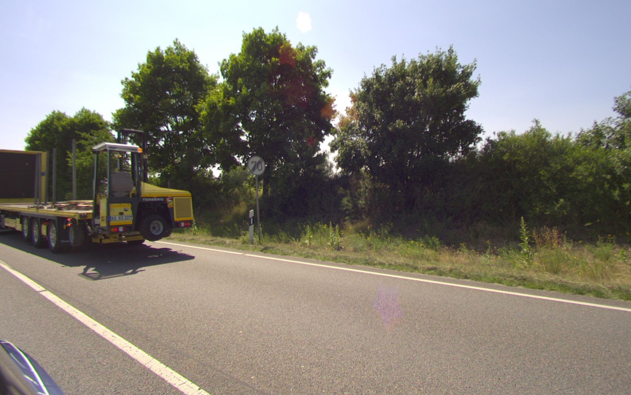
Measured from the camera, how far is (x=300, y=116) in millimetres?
17364

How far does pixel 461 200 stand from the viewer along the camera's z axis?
438 inches

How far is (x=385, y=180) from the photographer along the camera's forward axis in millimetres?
13580

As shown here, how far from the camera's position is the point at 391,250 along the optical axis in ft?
31.2

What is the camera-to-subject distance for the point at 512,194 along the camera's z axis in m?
10.5

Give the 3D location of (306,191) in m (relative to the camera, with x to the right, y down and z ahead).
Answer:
(-0.41, -0.27, 16.07)

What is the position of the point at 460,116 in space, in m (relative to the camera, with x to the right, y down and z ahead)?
(5.59, -3.01, 13.80)

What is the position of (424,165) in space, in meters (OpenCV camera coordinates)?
(3.71, -1.04, 12.26)

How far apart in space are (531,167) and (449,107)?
11.2ft

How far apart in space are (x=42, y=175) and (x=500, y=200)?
66.5 feet

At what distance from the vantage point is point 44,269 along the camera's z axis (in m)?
7.87

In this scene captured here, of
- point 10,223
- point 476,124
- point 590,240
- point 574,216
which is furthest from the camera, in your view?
point 10,223

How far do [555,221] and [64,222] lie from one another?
1299 cm

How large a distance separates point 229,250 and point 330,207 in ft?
19.3

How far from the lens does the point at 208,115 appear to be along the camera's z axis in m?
17.9

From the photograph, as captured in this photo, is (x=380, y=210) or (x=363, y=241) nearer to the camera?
(x=363, y=241)

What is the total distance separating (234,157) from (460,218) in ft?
37.9

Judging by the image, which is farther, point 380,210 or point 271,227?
point 271,227

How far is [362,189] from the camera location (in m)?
14.4

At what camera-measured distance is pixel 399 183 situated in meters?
13.0

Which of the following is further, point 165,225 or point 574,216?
point 574,216

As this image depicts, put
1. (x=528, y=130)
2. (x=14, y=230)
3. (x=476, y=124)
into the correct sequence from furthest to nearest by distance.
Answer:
(x=14, y=230)
(x=476, y=124)
(x=528, y=130)

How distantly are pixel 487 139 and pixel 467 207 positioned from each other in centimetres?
219
